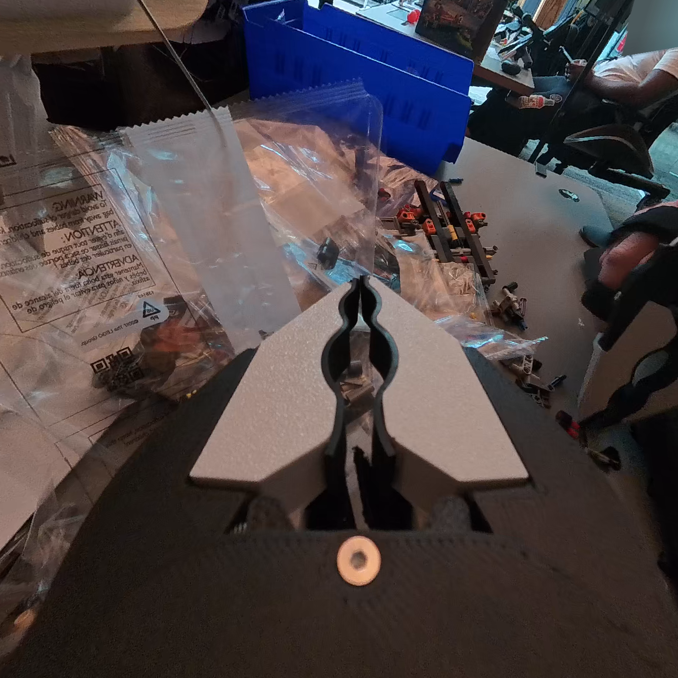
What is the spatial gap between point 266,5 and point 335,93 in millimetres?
143

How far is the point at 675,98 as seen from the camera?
139.4 centimetres

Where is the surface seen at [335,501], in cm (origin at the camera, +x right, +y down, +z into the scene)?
(-0.1, 8.3, 18.7)

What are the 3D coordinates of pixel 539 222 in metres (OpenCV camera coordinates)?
(0.275, -0.160, 0.451)

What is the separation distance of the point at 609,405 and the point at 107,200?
0.359 meters

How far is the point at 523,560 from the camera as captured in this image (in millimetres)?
50

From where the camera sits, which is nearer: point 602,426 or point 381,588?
point 381,588

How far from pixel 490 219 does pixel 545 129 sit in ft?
5.021

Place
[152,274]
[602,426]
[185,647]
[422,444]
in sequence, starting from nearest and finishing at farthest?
[185,647], [422,444], [152,274], [602,426]

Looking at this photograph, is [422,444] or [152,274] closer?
[422,444]

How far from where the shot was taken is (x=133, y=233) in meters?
0.227

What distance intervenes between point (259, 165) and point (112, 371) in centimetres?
20.7

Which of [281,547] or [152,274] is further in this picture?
[152,274]

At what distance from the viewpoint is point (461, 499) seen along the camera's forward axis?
6.2cm

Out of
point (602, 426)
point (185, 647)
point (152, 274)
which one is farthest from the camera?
point (602, 426)

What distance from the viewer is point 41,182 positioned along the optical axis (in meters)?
0.197

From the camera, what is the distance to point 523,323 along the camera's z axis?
309 millimetres

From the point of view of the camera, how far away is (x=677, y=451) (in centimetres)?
23.4

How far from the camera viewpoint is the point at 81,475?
17.7 cm

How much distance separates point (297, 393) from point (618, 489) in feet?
0.874

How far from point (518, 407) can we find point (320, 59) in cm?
46.5

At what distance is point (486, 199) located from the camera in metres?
0.452

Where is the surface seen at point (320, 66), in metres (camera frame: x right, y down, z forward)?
(-0.021, -0.320, 0.393)
